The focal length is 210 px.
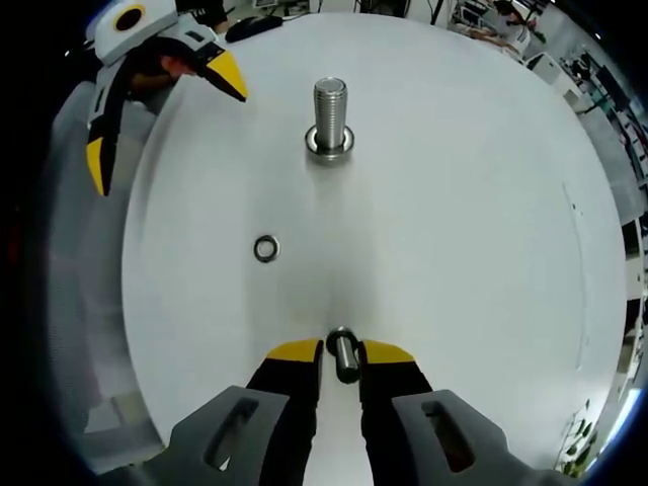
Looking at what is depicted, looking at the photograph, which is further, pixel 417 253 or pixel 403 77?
pixel 403 77

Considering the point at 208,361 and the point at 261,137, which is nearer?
the point at 208,361

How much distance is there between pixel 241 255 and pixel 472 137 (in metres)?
0.248

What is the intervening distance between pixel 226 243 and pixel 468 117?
0.912ft

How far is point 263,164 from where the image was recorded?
0.525 ft

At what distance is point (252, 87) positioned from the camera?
0.183 meters

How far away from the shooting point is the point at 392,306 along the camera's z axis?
13.9 cm

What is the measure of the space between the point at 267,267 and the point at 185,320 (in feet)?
0.278

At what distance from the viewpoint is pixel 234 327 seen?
136mm

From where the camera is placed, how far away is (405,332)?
135 mm

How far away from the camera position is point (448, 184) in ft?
0.515

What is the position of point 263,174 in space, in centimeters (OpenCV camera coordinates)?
(-5.3, -5.8, 15.8)

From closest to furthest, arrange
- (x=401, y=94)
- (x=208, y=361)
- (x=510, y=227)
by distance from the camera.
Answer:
(x=208, y=361) < (x=510, y=227) < (x=401, y=94)

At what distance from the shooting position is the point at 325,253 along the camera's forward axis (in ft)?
0.479

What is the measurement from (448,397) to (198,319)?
0.540 feet

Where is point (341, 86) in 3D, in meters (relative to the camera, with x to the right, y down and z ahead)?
(0.006, -0.090, 0.095)

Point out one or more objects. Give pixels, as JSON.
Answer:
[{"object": "small dark metal bolt", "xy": [343, 362]}]

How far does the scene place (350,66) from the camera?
7.45 inches
